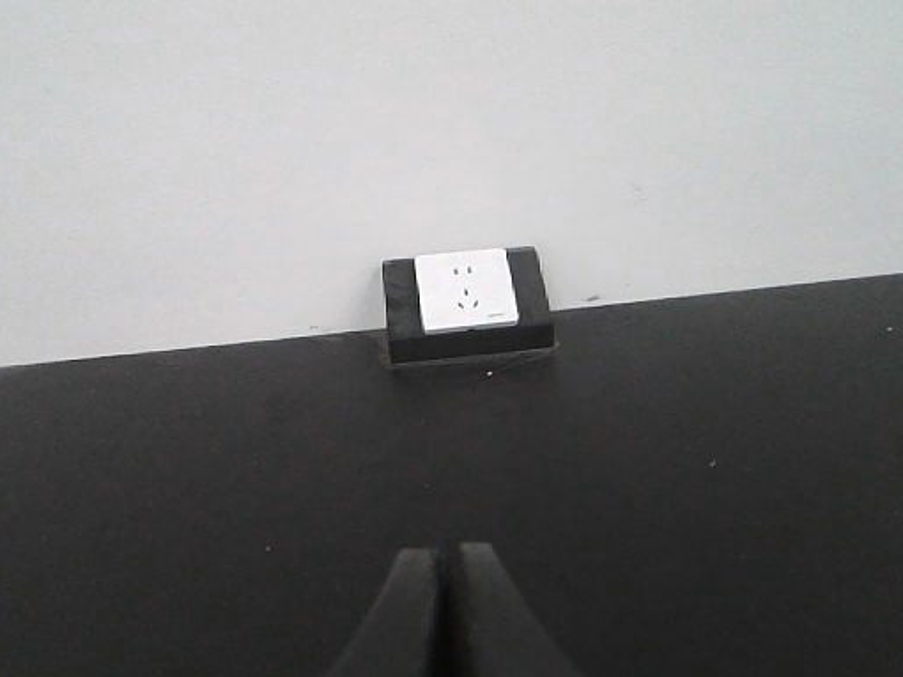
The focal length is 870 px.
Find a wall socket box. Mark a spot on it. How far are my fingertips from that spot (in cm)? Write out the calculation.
Where the fingertips would meet: pixel (445, 604), depth ≈ 12.0 cm
Wall socket box: pixel (457, 305), depth ≈ 76.9 cm
Forward = object depth − fingertip depth = 76.9 − 12.0 = 64.9 cm
Right of the fingertips ≈ 1.2 cm
Down from the fingertips ≈ -10.2 cm
Straight-line distance = √(forward² + right² + down²) = √(64.9² + 1.2² + (-10.2)²) = 65.7 cm
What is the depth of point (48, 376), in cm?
80.4
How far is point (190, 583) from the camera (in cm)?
51.2
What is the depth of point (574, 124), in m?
0.78
